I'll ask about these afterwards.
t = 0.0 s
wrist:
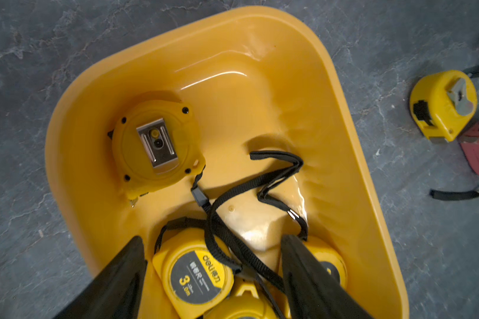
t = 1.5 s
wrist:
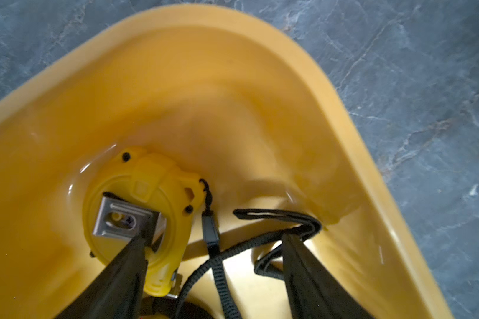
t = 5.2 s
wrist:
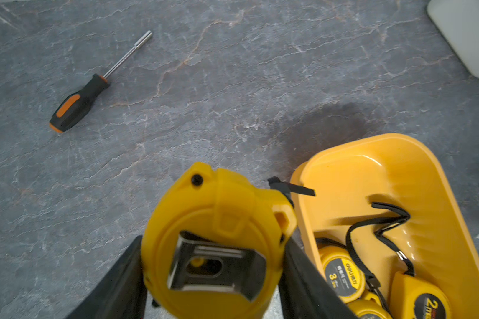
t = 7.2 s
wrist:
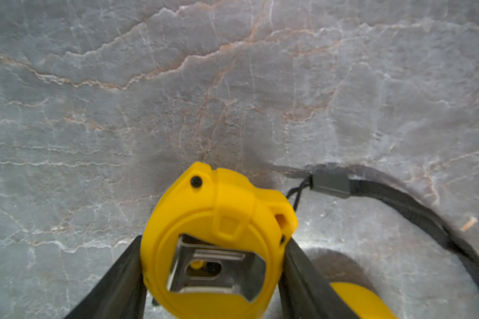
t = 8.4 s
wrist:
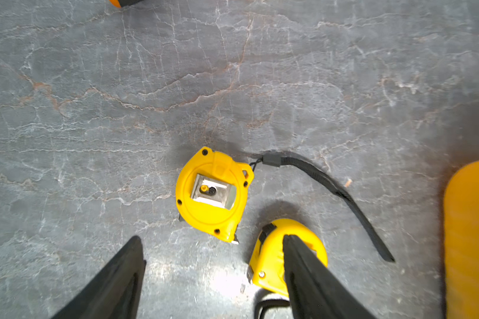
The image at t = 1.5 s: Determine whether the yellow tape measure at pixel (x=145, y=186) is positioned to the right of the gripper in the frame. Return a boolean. false
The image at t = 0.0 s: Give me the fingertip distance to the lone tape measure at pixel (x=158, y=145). The separation between the fingertips and the lone tape measure at pixel (x=158, y=145) measures 7.1 cm.
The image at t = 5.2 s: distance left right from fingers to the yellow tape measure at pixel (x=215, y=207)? The left-right offset of the yellow tape measure at pixel (x=215, y=207) with respect to the end effector is 0.2 cm to the right.
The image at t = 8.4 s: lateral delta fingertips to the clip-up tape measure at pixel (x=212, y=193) The lateral shift required before the jaws line up with the clip-up tape measure at pixel (x=212, y=193) is 0.2 cm to the right.
